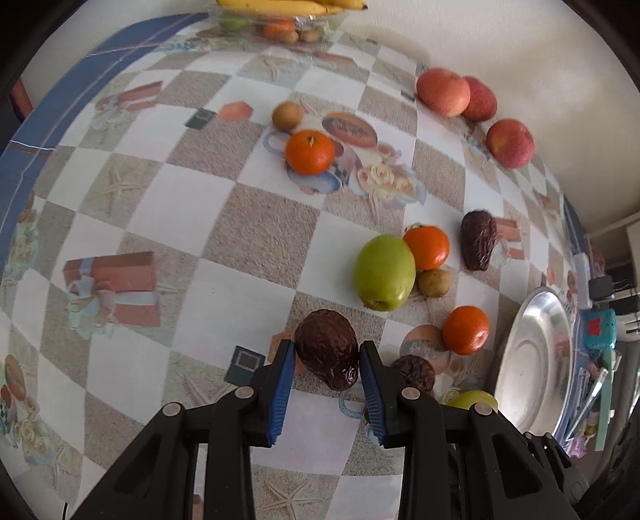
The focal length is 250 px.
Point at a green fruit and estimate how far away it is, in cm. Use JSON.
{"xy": [385, 264], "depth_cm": 14.1}
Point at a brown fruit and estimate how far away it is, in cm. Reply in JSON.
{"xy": [325, 336], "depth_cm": 12.0}
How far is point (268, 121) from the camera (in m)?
0.18
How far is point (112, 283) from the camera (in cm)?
12.5
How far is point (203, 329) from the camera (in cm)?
13.9
